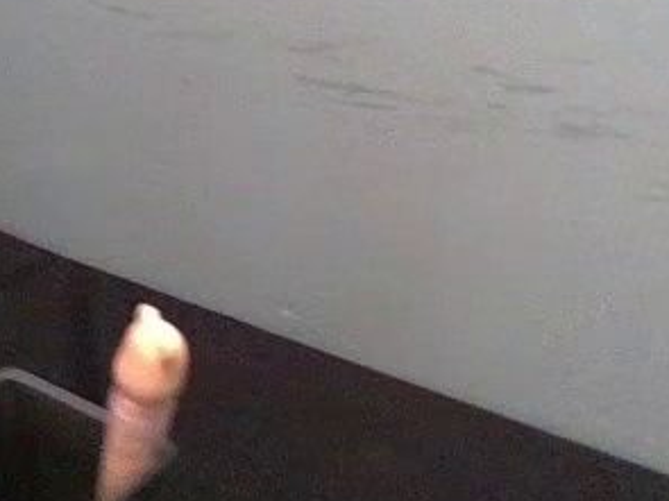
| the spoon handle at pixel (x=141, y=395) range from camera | 21.7cm. |
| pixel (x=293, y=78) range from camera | 49.6cm. |
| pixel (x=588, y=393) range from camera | 48.6cm. |
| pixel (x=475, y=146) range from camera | 46.7cm. |
